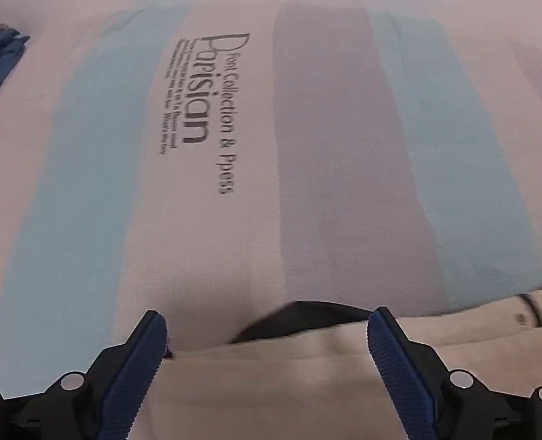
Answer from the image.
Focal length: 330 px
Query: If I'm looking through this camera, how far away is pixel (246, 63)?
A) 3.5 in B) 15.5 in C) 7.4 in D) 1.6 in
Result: B) 15.5 in
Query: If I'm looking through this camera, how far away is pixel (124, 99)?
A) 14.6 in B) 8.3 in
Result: A) 14.6 in
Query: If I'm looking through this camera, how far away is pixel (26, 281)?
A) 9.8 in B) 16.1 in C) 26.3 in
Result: A) 9.8 in
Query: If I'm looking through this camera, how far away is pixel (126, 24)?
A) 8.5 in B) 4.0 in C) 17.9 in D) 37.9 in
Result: C) 17.9 in
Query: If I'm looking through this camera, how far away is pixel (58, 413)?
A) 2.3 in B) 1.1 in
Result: A) 2.3 in
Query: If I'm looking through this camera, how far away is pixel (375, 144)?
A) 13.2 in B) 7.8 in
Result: A) 13.2 in
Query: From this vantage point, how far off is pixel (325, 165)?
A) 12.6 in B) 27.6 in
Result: A) 12.6 in
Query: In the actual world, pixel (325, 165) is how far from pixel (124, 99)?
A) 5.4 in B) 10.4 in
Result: B) 10.4 in
